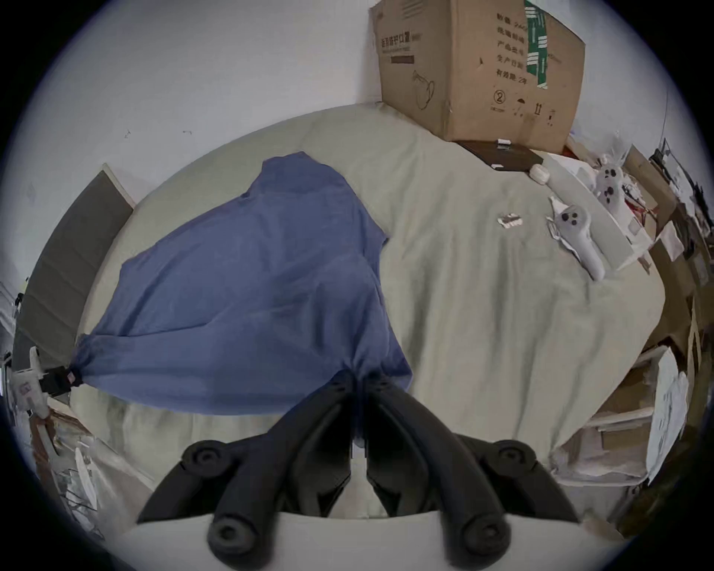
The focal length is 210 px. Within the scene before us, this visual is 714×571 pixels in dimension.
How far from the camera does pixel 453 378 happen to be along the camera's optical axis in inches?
6.40

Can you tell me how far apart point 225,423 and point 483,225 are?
0.395 metres

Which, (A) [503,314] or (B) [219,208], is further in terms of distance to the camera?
(B) [219,208]

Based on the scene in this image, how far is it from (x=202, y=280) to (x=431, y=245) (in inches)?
12.34

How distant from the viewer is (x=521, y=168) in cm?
33.0

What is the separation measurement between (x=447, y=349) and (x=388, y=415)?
13.1 centimetres

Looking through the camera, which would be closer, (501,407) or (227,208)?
(501,407)

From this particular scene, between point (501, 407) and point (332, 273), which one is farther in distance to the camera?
point (332, 273)

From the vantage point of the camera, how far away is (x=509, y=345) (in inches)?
6.56

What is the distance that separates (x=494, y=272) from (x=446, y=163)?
264 millimetres

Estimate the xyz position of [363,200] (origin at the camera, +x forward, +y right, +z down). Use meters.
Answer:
(0.300, 0.010, -0.127)

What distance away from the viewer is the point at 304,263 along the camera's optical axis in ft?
0.770

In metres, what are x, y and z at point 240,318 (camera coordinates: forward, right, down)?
(0.210, -0.129, 0.036)

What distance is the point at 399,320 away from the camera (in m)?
0.199

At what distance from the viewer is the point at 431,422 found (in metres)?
0.061

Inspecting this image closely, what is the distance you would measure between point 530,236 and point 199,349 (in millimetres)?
456

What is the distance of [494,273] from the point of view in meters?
0.210

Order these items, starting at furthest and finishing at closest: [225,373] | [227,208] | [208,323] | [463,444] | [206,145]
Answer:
[206,145], [227,208], [208,323], [225,373], [463,444]

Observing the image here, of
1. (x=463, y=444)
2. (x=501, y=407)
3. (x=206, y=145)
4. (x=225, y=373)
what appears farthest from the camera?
(x=206, y=145)

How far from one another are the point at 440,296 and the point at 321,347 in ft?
0.418

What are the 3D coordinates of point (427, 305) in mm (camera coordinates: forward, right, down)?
(202, 70, 19)

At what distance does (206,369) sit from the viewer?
0.593 feet

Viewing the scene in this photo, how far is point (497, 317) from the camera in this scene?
0.602 feet
